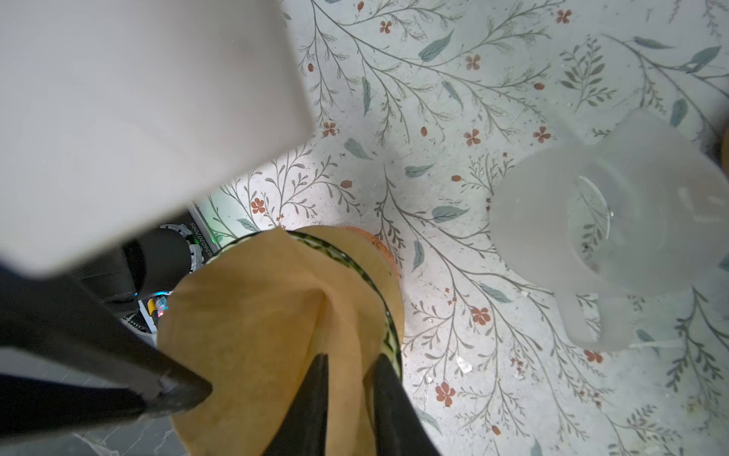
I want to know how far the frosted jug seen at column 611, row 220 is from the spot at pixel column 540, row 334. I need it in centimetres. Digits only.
10

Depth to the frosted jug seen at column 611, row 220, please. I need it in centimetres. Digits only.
21

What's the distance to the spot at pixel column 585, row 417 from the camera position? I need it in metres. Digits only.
0.21

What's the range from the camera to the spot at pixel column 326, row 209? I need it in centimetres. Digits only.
25

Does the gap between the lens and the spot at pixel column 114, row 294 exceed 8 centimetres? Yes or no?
yes

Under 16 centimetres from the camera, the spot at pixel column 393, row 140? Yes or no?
no

